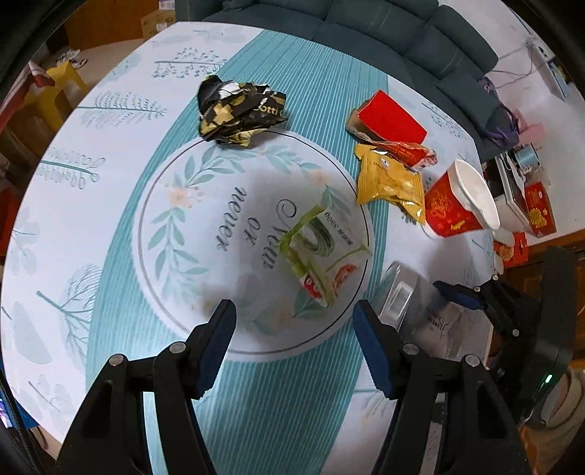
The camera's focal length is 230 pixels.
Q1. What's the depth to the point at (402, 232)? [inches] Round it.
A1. It's about 8 in away.

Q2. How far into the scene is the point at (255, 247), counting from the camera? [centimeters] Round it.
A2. About 16 cm.

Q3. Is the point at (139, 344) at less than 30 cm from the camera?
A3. Yes.

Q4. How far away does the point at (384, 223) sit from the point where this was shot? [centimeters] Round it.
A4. About 19 cm.

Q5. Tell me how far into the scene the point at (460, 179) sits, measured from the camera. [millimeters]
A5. 146 mm from the camera.

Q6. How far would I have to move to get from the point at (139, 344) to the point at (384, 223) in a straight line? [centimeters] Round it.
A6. ~23 cm

